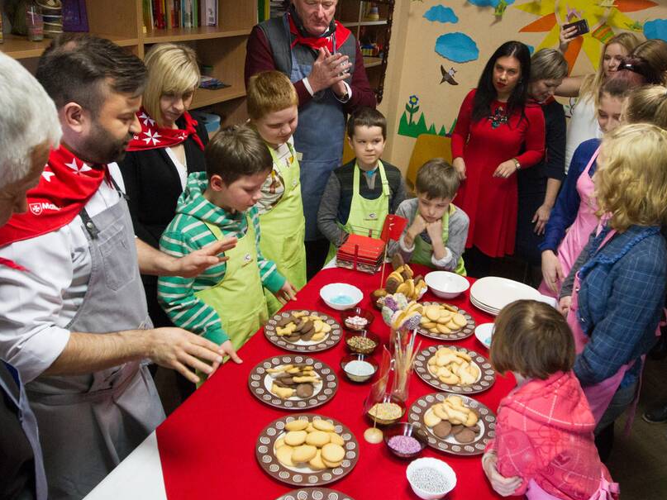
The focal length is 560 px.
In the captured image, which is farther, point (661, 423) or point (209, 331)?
point (661, 423)

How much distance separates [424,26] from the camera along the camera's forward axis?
15.9 feet

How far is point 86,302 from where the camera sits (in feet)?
4.74

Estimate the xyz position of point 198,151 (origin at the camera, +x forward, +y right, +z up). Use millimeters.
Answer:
(2314, -561, 409)

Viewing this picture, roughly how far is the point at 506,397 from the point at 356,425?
0.41m

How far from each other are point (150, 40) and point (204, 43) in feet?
3.66

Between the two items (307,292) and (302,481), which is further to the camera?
(307,292)

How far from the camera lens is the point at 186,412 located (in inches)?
59.7

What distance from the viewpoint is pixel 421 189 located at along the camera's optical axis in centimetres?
238

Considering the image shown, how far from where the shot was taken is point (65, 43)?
57.1 inches

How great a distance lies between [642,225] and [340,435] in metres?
1.12

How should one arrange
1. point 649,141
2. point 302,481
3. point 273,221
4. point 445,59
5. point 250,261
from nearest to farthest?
point 302,481
point 649,141
point 250,261
point 273,221
point 445,59

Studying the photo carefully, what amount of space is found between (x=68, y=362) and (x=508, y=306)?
3.70ft

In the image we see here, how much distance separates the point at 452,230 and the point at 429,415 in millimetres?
1104

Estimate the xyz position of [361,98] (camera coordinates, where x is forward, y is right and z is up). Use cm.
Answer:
(306, 15, 82)

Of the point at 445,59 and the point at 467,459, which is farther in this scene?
the point at 445,59

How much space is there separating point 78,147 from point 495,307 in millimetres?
1541

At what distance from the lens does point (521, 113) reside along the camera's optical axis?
3.24m

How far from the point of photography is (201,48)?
4.17 m

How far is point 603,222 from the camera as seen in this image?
1991 millimetres

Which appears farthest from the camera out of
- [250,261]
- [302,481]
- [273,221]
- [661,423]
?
[661,423]

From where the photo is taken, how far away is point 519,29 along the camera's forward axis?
457 cm

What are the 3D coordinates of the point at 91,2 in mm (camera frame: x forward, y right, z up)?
(3033, -1340, 1367)
